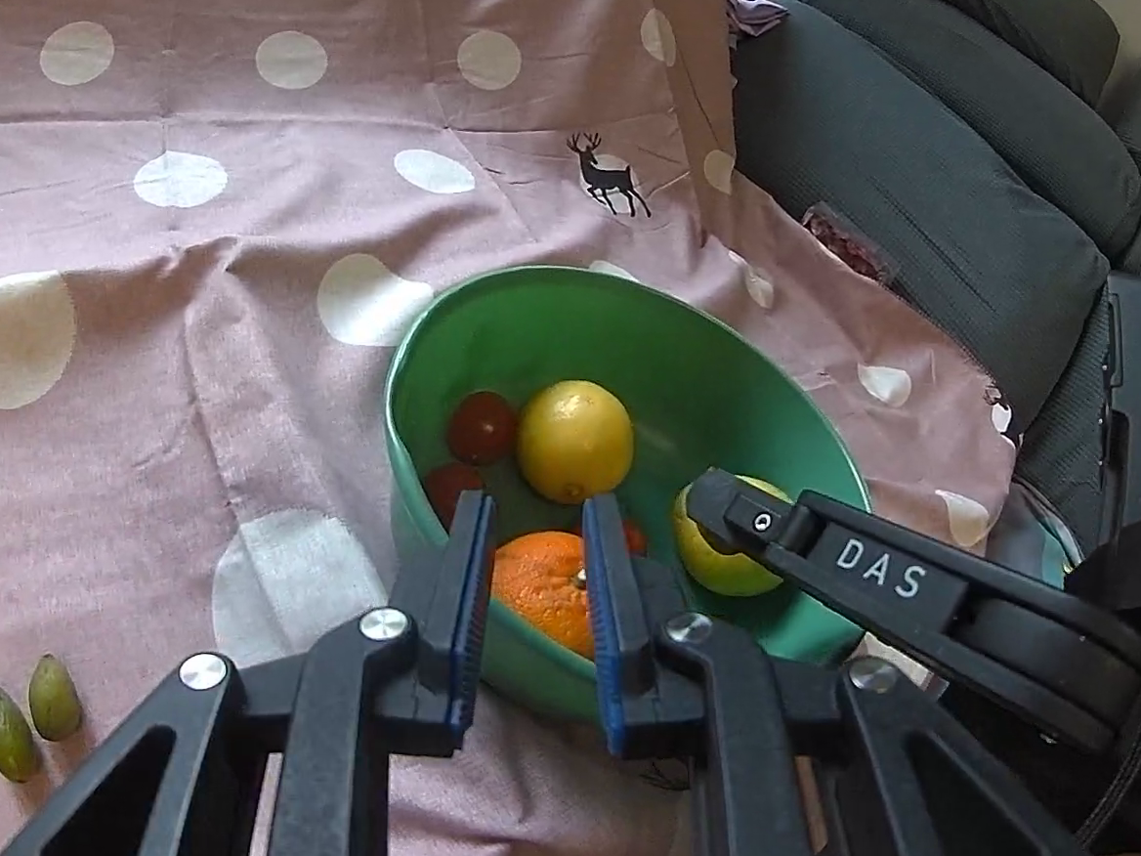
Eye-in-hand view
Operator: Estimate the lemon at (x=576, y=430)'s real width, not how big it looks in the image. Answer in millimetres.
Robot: 50 millimeters
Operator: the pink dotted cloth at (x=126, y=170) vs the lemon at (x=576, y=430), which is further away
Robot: the pink dotted cloth
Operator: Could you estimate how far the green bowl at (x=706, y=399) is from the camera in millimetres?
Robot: 302 millimeters
